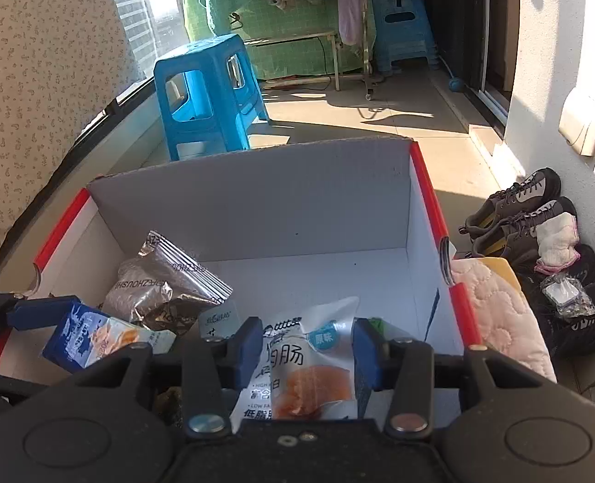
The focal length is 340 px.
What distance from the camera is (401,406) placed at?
0.199 feet

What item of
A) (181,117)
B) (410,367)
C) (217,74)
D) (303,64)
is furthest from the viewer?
(303,64)

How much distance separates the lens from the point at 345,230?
279 millimetres

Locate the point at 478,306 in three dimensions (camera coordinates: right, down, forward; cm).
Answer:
(14.2, 5.1, 23.9)

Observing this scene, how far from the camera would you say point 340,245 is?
29.2cm

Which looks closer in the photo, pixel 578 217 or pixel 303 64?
pixel 578 217

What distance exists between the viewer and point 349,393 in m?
0.123

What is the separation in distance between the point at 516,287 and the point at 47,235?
3.715 feet

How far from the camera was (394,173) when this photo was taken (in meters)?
0.236

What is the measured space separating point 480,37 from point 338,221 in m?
1.462

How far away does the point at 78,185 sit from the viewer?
1.002m

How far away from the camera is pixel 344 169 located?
23.8cm

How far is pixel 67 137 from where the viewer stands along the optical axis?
80.1 centimetres

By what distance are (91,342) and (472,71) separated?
167.8 cm

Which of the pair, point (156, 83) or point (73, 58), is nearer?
point (73, 58)

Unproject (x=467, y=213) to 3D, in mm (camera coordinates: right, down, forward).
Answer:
(470, -79, 870)

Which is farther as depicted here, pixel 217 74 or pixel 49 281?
pixel 217 74

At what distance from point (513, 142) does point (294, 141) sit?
79.5 centimetres

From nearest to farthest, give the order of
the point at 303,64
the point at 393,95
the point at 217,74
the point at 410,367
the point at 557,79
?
the point at 410,367 → the point at 557,79 → the point at 217,74 → the point at 393,95 → the point at 303,64

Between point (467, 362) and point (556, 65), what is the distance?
80.3cm

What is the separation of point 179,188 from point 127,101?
135.2 centimetres

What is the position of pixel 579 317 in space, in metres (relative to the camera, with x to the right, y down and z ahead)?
(0.456, 0.122, 0.407)

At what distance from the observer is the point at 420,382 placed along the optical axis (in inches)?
2.72
